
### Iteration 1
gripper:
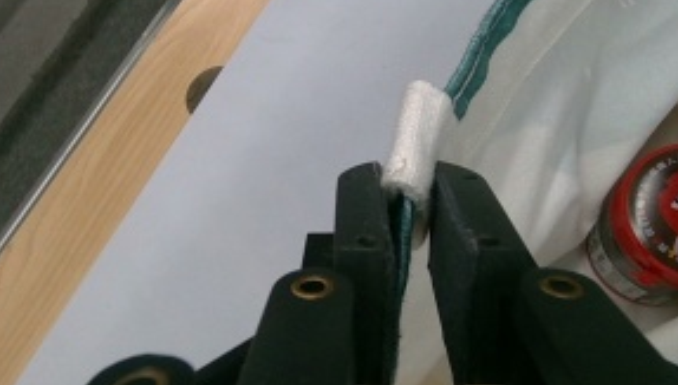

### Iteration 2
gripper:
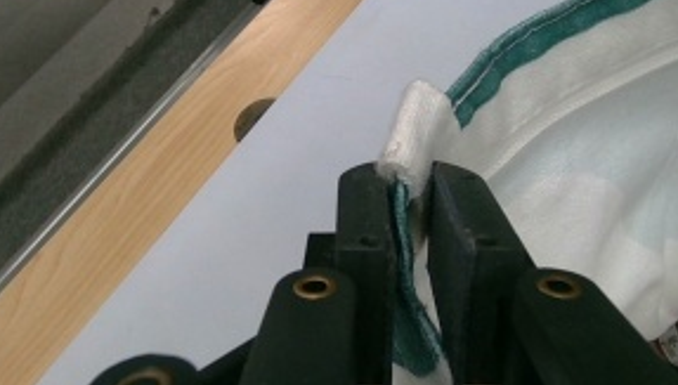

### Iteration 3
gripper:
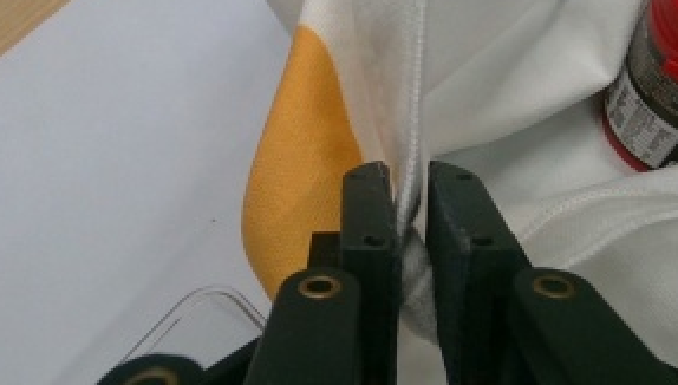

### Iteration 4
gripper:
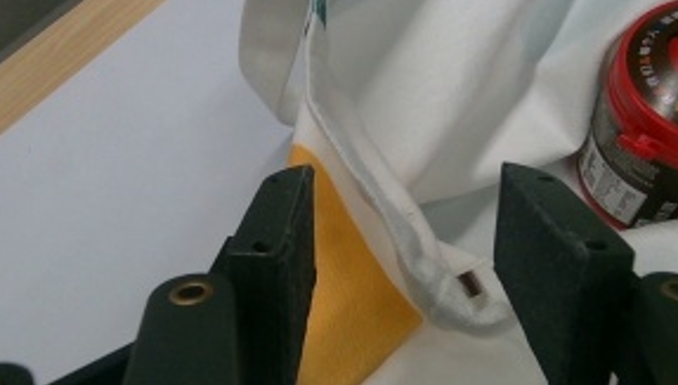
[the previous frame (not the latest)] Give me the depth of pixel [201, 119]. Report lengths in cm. 24.7 cm
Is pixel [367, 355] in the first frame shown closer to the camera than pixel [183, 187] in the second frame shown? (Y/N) Y
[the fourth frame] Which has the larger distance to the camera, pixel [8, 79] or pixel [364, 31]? pixel [8, 79]
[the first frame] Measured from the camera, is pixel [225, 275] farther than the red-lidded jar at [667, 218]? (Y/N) Y
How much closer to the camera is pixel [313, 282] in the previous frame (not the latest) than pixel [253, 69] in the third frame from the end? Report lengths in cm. 35.3 cm
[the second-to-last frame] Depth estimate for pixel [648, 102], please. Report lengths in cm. 17.0 cm
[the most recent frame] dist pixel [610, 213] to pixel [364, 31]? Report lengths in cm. 12.3 cm
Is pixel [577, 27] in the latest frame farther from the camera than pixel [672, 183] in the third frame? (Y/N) Y
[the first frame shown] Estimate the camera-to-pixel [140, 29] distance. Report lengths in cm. 124.9 cm
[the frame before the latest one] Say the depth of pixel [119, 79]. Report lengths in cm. 26.7 cm
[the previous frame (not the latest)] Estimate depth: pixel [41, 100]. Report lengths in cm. 27.0 cm
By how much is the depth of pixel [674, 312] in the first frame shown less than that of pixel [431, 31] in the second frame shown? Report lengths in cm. 14.2 cm
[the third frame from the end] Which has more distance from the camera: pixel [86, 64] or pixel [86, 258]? pixel [86, 64]
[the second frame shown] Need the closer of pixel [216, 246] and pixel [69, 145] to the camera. pixel [216, 246]
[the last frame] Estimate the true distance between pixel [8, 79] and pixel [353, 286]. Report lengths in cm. 35.1 cm
